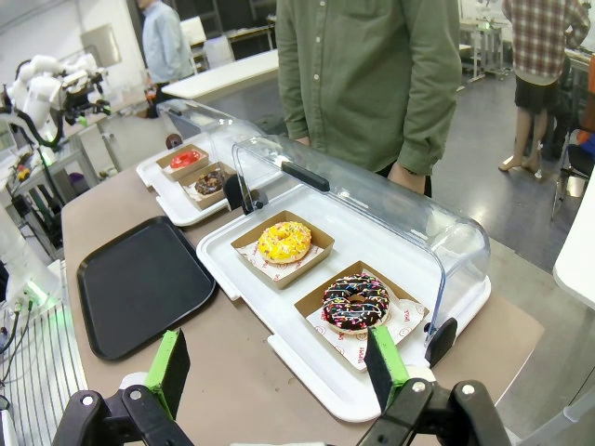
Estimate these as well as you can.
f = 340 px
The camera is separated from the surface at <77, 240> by 77.3cm.
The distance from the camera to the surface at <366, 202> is 37.8cm.
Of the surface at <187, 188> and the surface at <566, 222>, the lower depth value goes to the surface at <187, 188>.
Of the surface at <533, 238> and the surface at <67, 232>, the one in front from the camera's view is the surface at <67, 232>.
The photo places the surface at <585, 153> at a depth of 127.1cm.
